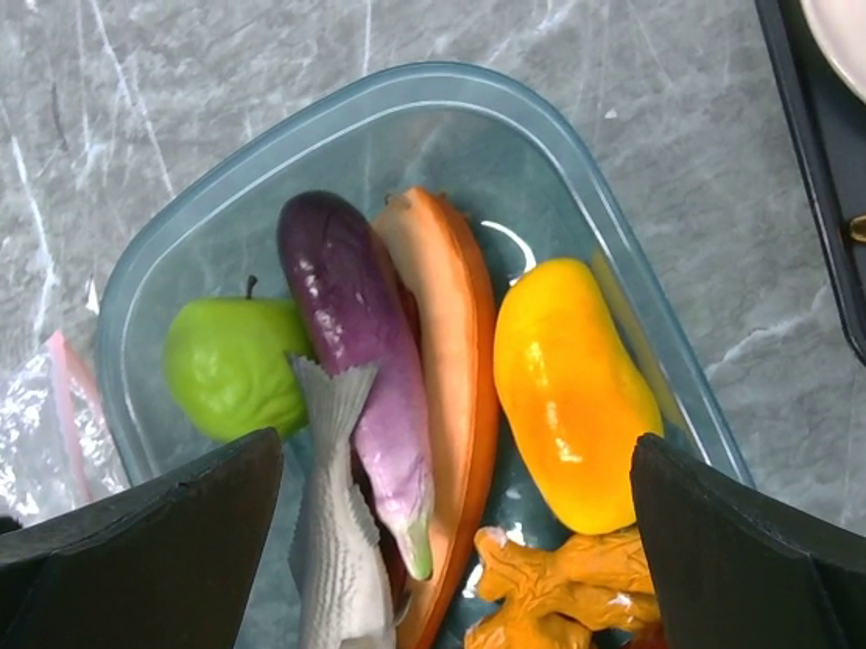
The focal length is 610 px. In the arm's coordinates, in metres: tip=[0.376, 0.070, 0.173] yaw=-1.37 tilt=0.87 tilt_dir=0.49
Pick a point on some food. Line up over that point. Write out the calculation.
Food: at (577, 397)
Spot straight below the gripper: (549, 400)
Error right in the picture ≈ 0.012 m
Error up in the picture ≈ 0.002 m
Picture right, in the arm's axes = (cos(yaw), sin(yaw)) = (cos(-1.37), sin(-1.37)) = (0.199, -0.980)
Picture up, in the arm's axes = (-sin(yaw), cos(yaw)) = (0.980, 0.199)
Move = error right × picture right + error up × picture up = 0.012 × (0.199, -0.980) + 0.002 × (0.980, 0.199) = (0.004, -0.011) m
New position = tip + move = (0.376, 0.070) + (0.004, -0.011) = (0.380, 0.059) m
Length of the move = √(0.004² + (-0.011)²) = 0.012 m
Already lined up (within 0.02 m)? 0.012 < 0.02, so yes
